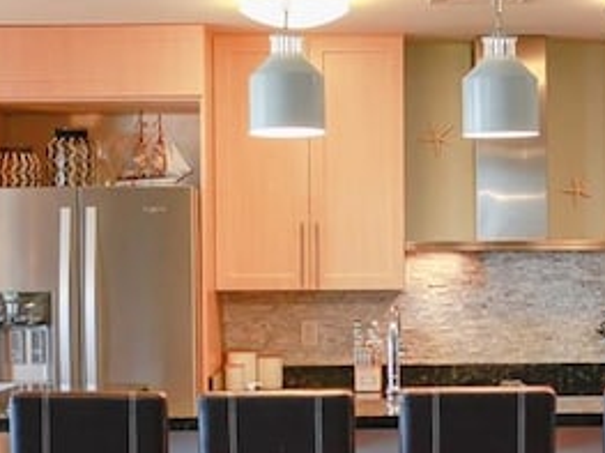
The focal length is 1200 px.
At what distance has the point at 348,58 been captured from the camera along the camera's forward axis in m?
5.04

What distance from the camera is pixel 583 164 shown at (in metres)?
5.18

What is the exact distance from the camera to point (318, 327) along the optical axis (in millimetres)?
5354

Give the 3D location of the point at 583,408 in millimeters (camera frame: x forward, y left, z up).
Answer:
(3063, -729, -472)

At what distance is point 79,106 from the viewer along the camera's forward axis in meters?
5.11

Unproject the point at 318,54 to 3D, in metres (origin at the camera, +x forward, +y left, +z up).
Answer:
(5.03, -0.07, 0.71)

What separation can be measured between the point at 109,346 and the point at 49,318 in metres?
0.26

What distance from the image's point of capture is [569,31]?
495cm

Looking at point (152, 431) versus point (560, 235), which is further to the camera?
point (560, 235)

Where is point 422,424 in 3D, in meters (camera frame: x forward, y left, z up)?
(2.76, -0.28, -0.46)

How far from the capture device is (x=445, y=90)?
5.23 m

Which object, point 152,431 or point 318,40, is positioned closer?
point 152,431

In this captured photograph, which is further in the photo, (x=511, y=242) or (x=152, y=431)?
(x=511, y=242)

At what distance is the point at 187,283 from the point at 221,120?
739mm

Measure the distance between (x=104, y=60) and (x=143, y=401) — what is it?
7.64ft

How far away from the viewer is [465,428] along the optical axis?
275 centimetres

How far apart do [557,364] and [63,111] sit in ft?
7.91

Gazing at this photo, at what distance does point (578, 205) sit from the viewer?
517cm

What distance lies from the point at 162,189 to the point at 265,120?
5.39 ft

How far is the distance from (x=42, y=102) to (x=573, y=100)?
7.26 feet

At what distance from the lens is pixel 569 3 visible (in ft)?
14.3
